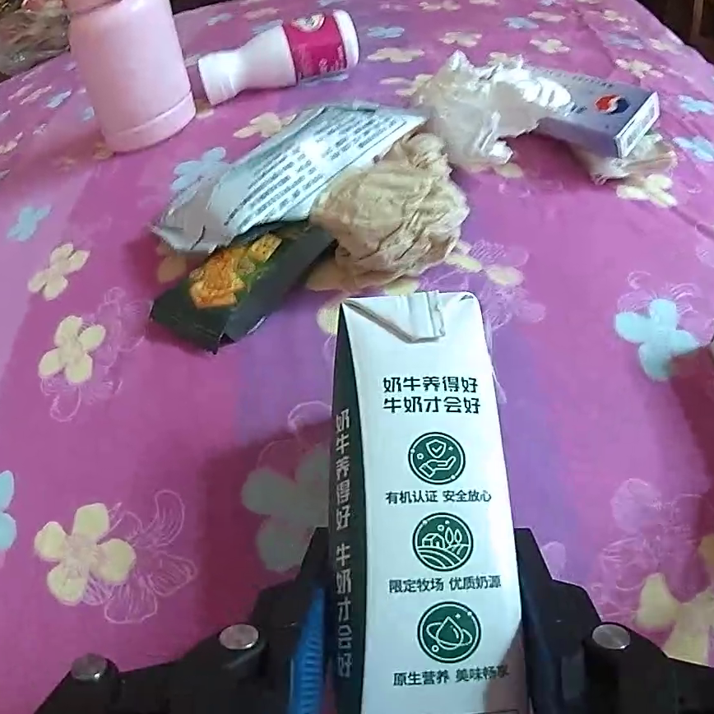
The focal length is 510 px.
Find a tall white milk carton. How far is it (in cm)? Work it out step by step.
Location: (428, 475)
Opposite edges: (331, 566), (515, 552)
Size in pixels = √((515 − 331)² + (566 − 552)²) = 185 px
Real size ≈ 3.6 cm
Depth = focal length × real size ÷ size in pixels = 510 × 3.6 ÷ 185 = 9.9 cm
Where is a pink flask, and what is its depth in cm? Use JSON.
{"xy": [127, 56], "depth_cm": 20.6}
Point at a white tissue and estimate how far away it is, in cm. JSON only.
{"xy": [484, 104], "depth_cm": 21.8}
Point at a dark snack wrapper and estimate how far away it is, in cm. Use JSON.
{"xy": [237, 275], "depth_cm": 17.9}
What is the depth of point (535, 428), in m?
0.167
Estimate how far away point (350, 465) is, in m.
0.101
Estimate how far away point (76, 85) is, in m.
0.363
